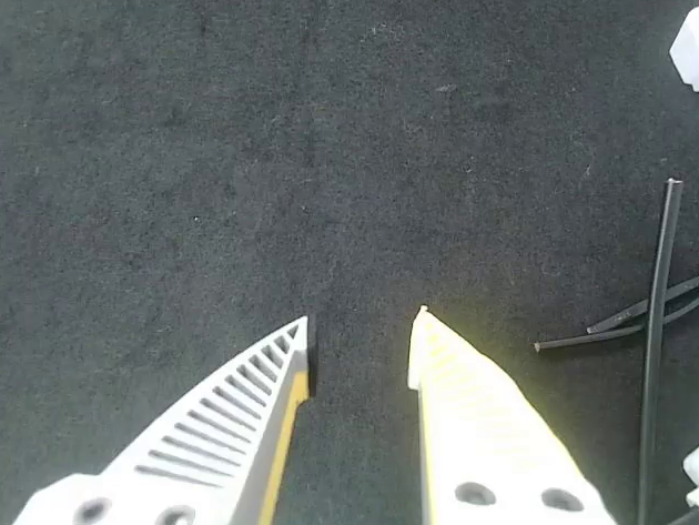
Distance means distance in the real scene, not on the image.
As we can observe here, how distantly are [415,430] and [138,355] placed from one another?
107 millimetres

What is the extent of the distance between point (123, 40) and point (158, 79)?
0.030 meters

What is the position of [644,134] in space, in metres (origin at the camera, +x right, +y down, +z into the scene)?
(0.122, -0.053, 0.211)

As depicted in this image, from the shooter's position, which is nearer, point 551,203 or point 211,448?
point 211,448

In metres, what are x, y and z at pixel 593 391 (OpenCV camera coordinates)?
(0.086, 0.045, 0.181)

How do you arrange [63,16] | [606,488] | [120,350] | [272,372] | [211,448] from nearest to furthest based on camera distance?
[211,448]
[272,372]
[606,488]
[120,350]
[63,16]

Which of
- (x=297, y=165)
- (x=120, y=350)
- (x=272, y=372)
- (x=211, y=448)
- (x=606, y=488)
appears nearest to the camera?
(x=211, y=448)

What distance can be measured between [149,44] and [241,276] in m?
0.127

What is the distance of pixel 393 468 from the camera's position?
175 millimetres

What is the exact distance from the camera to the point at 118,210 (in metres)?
0.211

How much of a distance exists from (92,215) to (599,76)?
22.5 centimetres

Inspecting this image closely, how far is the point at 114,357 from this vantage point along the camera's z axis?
0.629ft

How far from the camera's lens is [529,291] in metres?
0.192

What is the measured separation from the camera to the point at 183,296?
198 millimetres

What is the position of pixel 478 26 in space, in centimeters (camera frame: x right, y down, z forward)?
(5.9, -10.8, 23.2)

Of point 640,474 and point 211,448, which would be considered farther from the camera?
point 640,474

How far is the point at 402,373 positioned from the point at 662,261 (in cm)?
10.8

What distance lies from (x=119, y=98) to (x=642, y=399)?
0.246 metres

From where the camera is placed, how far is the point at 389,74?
226 mm

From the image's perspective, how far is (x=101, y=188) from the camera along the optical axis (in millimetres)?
214

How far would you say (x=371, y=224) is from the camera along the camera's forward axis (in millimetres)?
203

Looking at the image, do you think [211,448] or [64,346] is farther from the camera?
[64,346]

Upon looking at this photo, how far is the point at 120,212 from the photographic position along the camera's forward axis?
210mm
